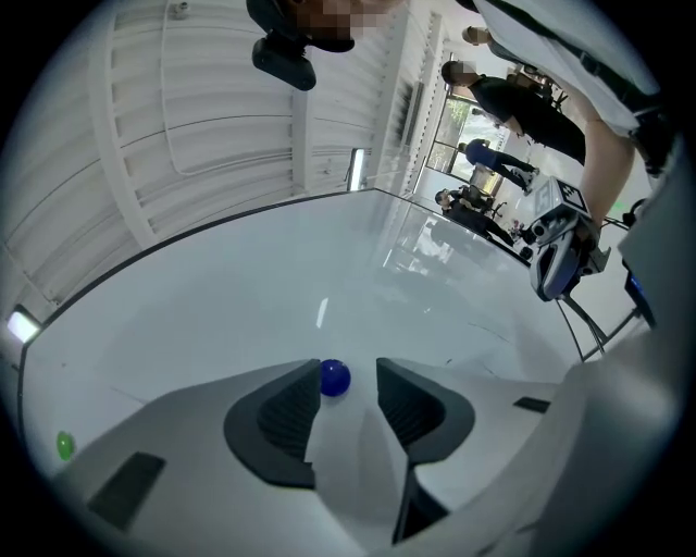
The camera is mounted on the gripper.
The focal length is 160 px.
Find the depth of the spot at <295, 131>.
The camera is 130.9 cm from the spot at <295, 131>.
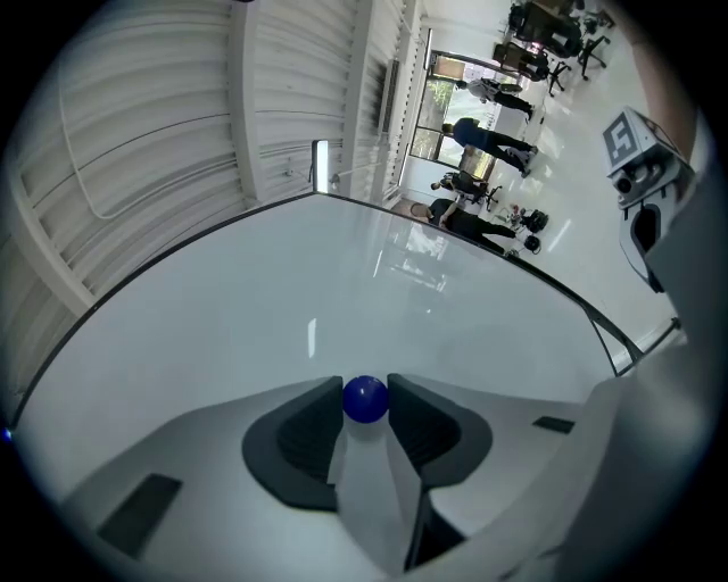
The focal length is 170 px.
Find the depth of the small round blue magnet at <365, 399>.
The camera is 9.2 cm from the small round blue magnet at <365, 399>.
